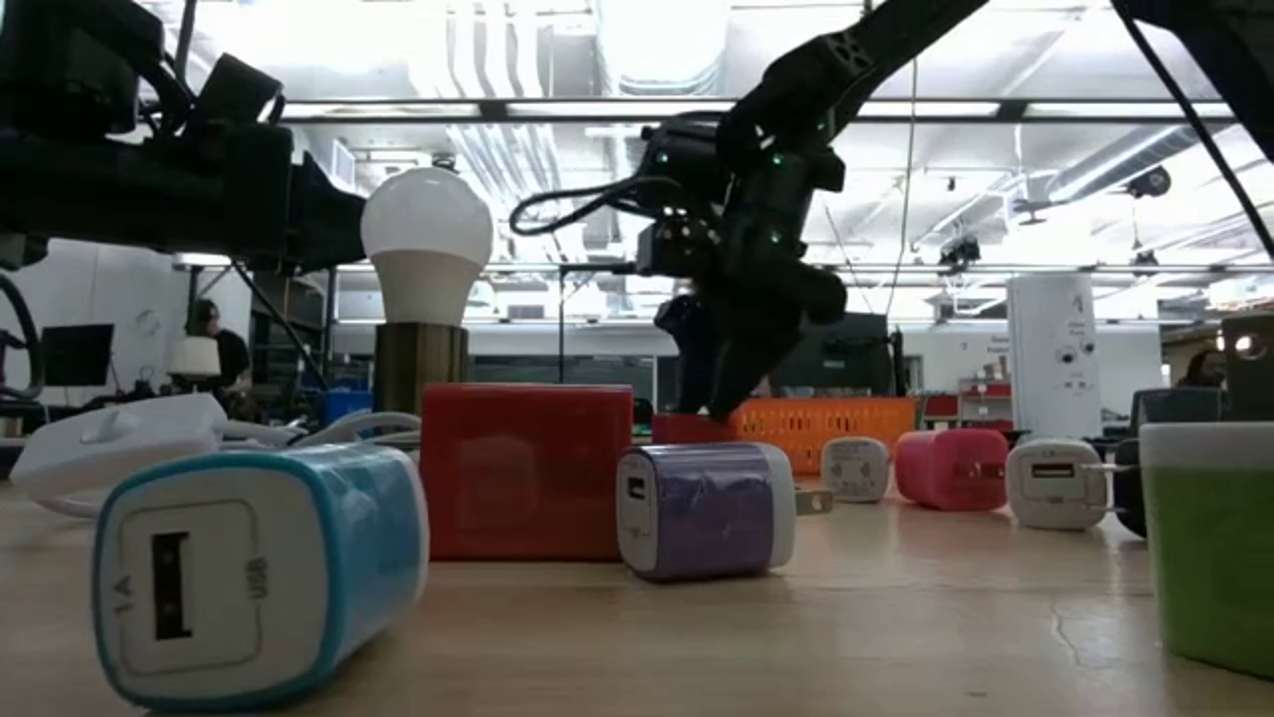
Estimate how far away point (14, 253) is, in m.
0.342
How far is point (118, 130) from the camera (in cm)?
37.6
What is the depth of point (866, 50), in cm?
46.6
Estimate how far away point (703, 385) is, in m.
0.491
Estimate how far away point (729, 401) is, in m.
0.429
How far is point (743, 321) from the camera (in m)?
0.421
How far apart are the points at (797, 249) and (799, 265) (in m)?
0.088
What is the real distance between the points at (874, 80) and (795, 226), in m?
0.132
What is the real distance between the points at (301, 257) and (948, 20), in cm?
46.5
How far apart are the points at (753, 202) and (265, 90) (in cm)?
31.1
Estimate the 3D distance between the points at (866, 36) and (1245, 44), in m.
0.221
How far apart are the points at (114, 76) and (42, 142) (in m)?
0.051
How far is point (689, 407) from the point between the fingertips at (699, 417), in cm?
2.7
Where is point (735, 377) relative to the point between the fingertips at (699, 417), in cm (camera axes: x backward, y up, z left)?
3.0, 2.9, -2.1
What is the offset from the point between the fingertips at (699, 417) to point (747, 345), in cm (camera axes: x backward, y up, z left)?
2.7, 5.0, -2.9
